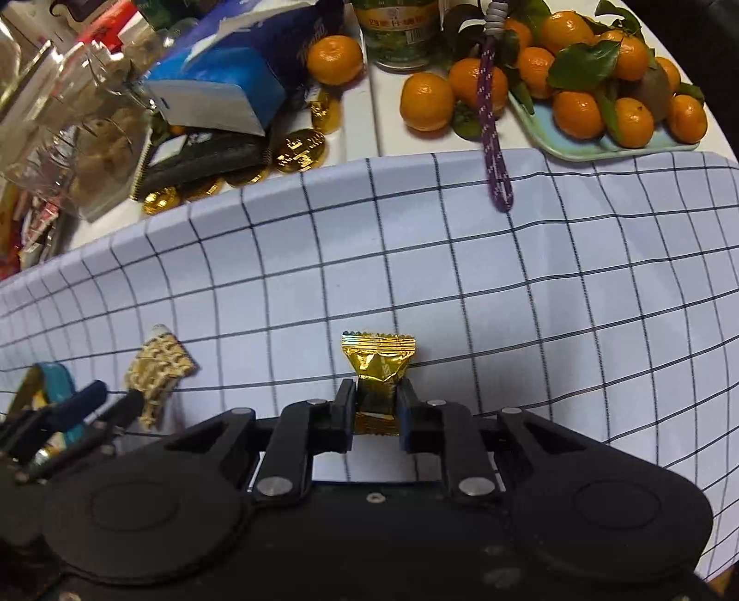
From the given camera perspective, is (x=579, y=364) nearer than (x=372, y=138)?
Yes

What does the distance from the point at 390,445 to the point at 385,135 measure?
0.210m

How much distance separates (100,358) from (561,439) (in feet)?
1.127

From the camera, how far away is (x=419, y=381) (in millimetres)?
194

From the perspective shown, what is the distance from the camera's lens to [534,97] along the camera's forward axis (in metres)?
0.214

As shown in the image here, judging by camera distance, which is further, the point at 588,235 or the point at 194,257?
the point at 194,257

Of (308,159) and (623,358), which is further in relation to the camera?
(308,159)

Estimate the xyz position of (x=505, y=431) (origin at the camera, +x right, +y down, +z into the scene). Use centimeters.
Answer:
(3.3, 3.3, 8.1)

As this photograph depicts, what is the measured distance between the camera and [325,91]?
226mm

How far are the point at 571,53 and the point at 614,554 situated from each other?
0.827ft

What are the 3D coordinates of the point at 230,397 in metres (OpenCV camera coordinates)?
(-0.099, 0.063, 0.211)

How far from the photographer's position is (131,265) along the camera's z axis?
21.8cm

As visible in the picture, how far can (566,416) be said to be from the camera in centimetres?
17.3

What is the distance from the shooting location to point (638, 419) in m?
0.164

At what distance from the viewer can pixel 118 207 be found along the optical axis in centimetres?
27.2

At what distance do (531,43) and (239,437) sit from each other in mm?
301

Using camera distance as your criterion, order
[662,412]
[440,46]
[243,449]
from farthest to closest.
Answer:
[440,46] > [662,412] > [243,449]

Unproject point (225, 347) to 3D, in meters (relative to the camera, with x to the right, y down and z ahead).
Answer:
(-0.105, 0.029, 0.219)

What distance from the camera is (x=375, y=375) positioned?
140 mm

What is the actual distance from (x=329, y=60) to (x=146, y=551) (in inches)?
10.50

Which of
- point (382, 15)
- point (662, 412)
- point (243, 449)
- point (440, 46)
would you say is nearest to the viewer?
point (243, 449)

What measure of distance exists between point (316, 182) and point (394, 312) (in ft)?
0.302

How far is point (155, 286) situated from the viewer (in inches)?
8.97
